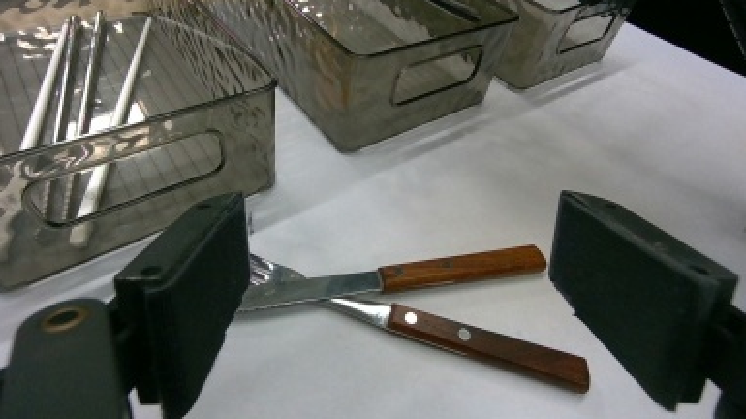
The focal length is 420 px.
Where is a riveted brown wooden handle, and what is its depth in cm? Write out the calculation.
Position in the image: (508, 354)
Edges: (391, 314), (589, 377)
Apparent span = √((589 − 391)² + (377 − 314)²) = 208 px
Actual span ≈ 9.5 cm
Depth = focal length × actual span / apparent span = 420 × 9.5 / 208 = 19.2 cm
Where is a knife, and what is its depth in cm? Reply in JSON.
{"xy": [512, 260], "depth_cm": 23.5}
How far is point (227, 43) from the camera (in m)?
0.25
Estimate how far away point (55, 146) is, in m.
0.16
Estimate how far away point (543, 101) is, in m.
0.38
